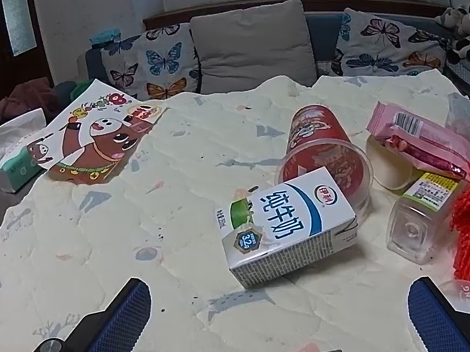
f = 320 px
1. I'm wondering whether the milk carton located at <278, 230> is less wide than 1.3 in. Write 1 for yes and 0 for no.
0
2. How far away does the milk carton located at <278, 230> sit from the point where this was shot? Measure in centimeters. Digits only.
24.9
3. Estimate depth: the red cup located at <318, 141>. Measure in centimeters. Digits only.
26.7
